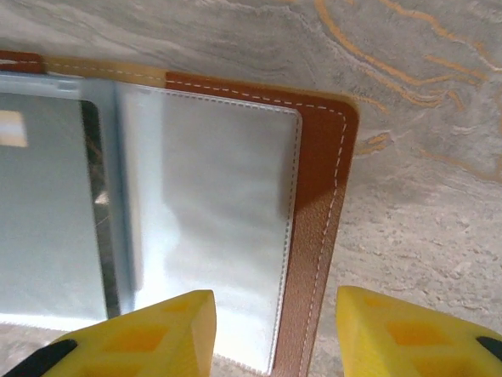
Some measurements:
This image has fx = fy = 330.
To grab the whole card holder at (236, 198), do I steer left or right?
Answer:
Left!
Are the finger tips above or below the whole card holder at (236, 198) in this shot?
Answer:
In the shot, the finger tips are below the whole card holder at (236, 198).
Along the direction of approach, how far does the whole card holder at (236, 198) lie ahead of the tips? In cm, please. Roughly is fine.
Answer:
Still 4 cm.
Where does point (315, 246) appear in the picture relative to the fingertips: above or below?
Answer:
Point (315, 246) appears above the fingertips in the picture.
